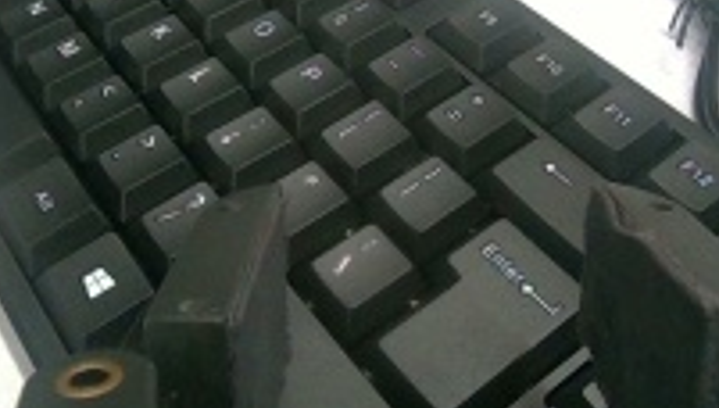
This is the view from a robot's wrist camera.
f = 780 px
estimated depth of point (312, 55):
168 mm
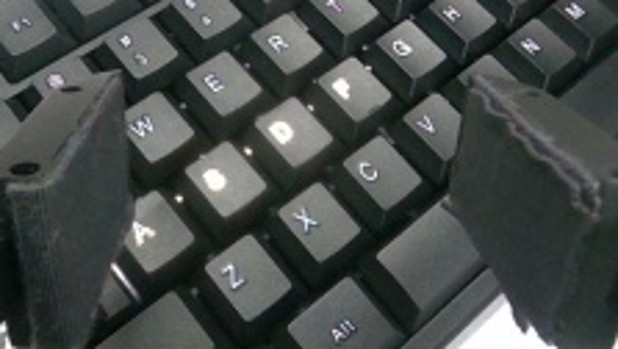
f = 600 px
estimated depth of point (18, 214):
68 mm
